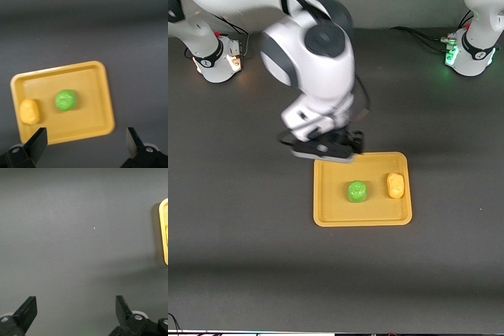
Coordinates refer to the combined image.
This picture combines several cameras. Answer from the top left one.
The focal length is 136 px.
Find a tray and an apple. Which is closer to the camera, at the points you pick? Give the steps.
Tray: at (96, 105), depth ≈ 50.3 cm
Apple: at (66, 100), depth ≈ 43.5 cm
Compare the depths: 43.5 < 50.3
Closer: apple
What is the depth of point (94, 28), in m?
0.501
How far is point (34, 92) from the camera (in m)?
0.497
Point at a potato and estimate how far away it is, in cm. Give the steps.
Position in the image: (29, 111)
Edges: (29, 98), (29, 125)
Size in the image = 125 − 98 = 27 px
Actual size ≈ 9.0 cm
Distance = focal length × actual size / size in the image = 136 × 9.0 / 27 = 45.3 cm
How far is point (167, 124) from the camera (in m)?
0.512
